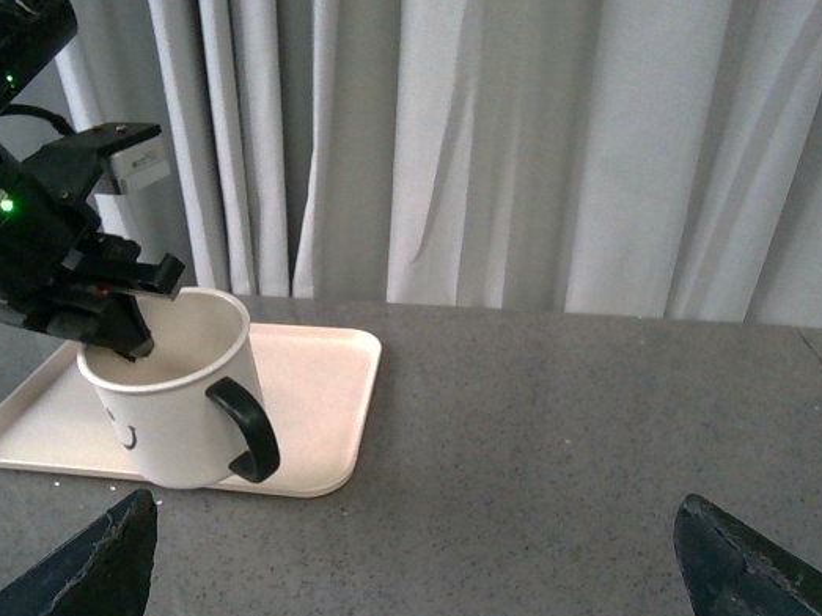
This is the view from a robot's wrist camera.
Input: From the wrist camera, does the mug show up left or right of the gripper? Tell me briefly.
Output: Left.
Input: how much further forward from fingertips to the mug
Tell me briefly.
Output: Close to 20.0 cm.
